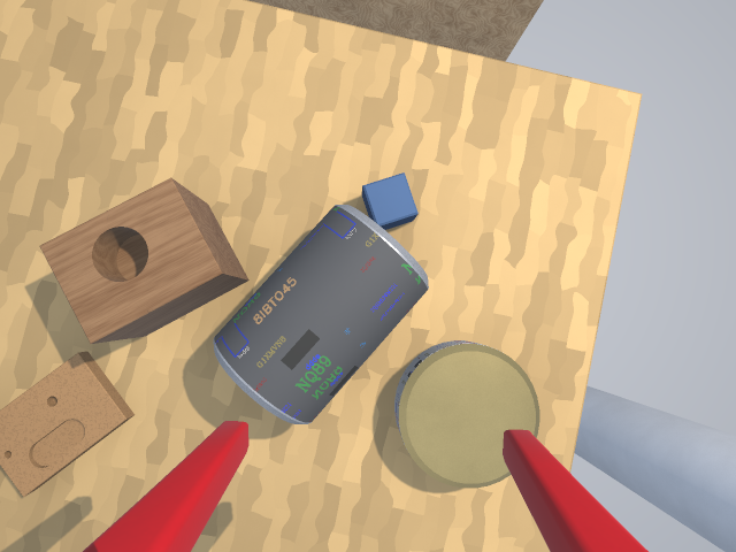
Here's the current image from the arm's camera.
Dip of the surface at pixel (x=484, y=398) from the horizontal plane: 0 deg
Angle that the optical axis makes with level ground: 86 deg
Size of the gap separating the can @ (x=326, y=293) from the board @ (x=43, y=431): 79 mm
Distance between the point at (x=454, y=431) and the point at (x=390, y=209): 138 mm
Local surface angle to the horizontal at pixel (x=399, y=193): 0 deg
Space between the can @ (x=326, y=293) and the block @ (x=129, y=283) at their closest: 15 mm
